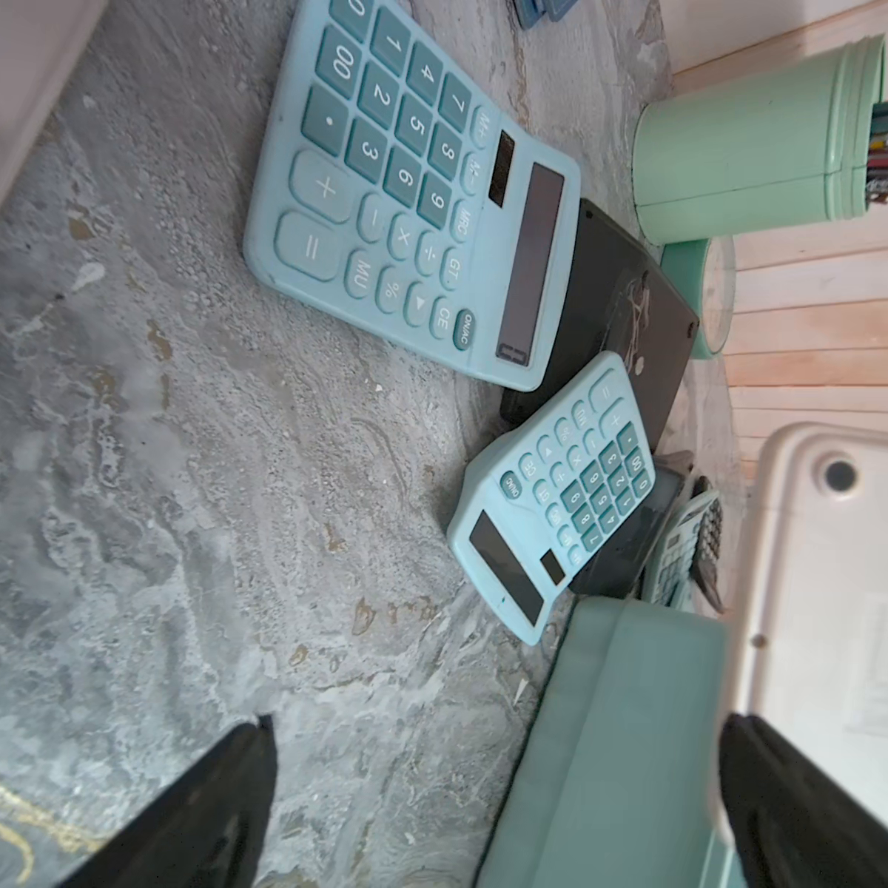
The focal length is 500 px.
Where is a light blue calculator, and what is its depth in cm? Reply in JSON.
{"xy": [414, 211], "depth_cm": 20.7}
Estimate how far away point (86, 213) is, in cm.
14.0
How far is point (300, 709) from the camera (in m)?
0.213
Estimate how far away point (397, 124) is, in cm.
19.8
